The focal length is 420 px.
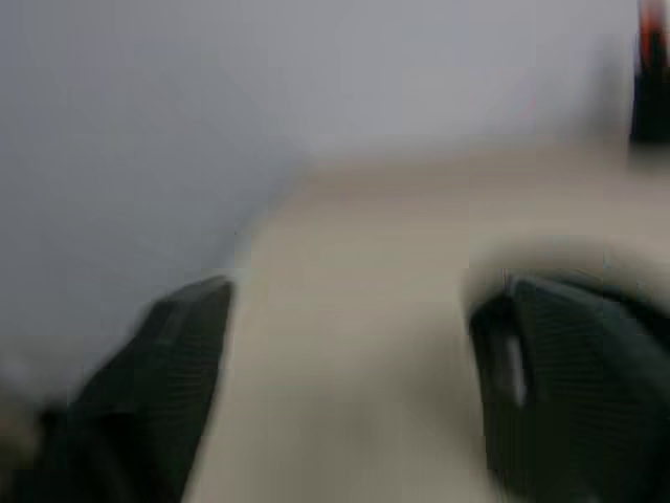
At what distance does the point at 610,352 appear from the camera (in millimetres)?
66

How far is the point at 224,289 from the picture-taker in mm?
95

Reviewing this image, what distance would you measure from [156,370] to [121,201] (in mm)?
860

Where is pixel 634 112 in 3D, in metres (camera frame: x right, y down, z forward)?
(0.361, -0.169, 0.493)

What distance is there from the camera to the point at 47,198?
2.768 ft

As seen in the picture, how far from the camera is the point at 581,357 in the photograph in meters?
0.074

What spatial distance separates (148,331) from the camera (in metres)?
0.070

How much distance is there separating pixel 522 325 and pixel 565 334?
0.069 feet

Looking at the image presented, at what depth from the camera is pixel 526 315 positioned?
97 mm

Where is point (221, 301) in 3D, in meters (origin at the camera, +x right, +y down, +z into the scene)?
(-0.025, 0.011, 0.093)

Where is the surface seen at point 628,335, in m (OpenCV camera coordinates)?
(0.049, 0.014, 0.068)

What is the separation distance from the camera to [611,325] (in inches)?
2.75

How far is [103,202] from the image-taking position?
825 mm

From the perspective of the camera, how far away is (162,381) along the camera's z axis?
0.065 metres
